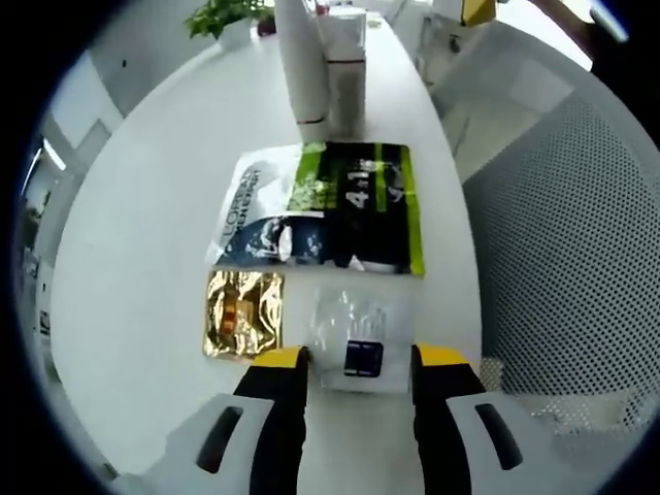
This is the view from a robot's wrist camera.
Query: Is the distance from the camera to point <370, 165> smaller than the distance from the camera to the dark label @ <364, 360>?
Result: no
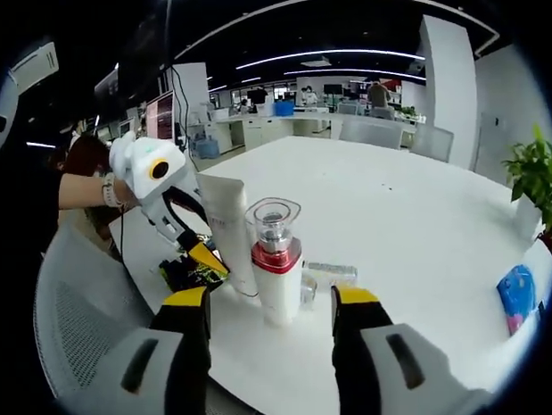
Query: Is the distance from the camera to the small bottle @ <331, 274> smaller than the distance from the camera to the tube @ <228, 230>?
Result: no
